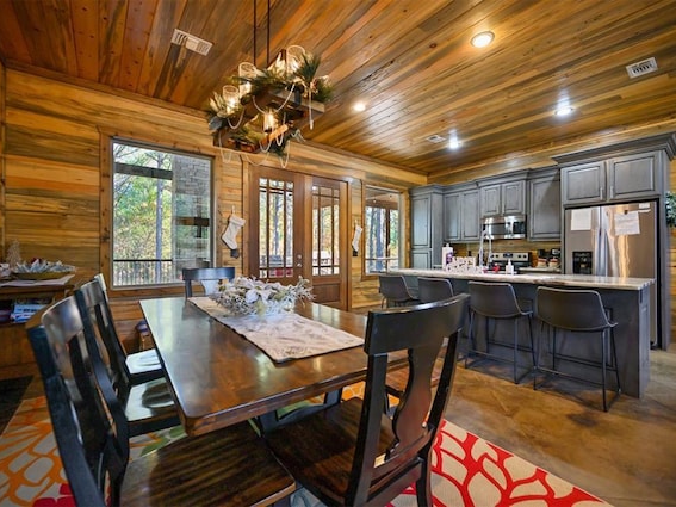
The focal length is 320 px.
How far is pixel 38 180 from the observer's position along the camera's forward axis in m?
2.98

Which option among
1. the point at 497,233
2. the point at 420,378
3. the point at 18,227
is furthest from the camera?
the point at 497,233

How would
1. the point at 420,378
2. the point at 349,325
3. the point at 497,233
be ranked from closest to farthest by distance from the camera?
1. the point at 420,378
2. the point at 349,325
3. the point at 497,233

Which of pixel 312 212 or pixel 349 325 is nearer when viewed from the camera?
pixel 349 325

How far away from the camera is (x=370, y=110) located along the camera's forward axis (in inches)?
151

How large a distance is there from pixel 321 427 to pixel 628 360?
2631 millimetres

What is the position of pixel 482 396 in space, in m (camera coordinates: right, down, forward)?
(1.15, 1.14, 2.55)

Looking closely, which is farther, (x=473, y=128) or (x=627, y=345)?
(x=473, y=128)

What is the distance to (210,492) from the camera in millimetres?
903

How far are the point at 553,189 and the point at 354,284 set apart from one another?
3.33 metres

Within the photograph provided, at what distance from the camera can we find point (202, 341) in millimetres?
1379

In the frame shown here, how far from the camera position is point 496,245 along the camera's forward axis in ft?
18.4

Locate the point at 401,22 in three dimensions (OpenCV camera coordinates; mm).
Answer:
(469, -1714, 2371)

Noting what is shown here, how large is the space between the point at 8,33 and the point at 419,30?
3.15 metres

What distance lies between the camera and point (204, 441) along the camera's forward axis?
1.13 metres

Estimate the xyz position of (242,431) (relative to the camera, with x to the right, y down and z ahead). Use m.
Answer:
(-0.35, 0.65, 1.18)

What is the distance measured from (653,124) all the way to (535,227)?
5.94ft

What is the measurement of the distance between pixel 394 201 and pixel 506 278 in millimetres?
4219

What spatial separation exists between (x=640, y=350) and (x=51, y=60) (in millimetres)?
5407

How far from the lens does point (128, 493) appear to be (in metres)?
0.90

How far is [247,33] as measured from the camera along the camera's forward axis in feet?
8.20

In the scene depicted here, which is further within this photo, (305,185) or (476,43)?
(305,185)

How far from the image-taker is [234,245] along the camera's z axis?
4.08 meters
